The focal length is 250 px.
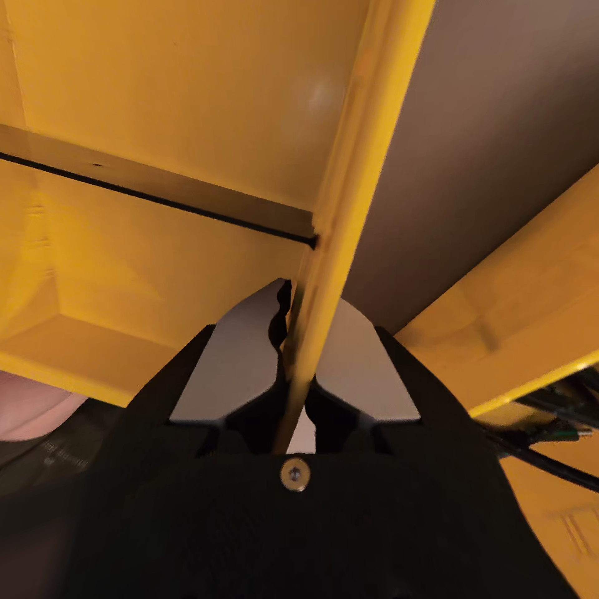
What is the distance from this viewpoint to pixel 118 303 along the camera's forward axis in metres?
0.196

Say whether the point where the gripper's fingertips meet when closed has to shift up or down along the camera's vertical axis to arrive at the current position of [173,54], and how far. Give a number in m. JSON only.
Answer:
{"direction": "up", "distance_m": 0.118}

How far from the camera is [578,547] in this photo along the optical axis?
0.623ft

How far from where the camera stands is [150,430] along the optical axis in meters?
0.062

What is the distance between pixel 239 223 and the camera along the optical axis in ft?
0.328

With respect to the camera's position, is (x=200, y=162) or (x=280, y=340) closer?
(x=280, y=340)

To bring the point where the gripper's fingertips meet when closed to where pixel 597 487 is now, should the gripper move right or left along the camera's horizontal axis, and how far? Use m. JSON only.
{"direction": "right", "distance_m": 0.217}

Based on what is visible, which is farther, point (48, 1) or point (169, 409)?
point (48, 1)

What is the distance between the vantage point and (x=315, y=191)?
14.6 cm

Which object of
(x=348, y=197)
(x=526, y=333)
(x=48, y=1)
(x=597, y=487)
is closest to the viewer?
(x=348, y=197)

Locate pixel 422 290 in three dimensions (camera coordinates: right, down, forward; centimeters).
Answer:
(9.1, -0.6, 18.6)

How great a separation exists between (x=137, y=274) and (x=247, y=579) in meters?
0.192

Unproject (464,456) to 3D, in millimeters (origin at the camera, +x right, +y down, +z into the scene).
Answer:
(37, 35, 57)

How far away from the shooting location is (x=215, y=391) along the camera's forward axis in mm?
72

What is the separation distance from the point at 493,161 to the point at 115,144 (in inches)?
8.54

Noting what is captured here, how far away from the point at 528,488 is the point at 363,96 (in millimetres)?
340

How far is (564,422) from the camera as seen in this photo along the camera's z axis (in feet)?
0.693

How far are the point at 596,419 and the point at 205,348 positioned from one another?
15.6 cm

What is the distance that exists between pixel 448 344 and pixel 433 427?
0.096 metres

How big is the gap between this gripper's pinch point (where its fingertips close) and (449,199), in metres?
0.106

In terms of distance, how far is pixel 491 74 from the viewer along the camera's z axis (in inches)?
4.73

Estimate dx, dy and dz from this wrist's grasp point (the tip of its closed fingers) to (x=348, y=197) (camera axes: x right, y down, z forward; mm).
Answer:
(13, -18, -85)

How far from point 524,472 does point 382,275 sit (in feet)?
0.793

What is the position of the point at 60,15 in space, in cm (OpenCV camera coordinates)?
(-12.2, -14.4, 12.8)

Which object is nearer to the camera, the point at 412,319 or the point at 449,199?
the point at 449,199

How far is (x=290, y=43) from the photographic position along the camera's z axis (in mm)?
121

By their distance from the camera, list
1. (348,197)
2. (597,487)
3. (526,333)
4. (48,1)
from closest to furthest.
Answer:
(348,197) < (526,333) < (48,1) < (597,487)
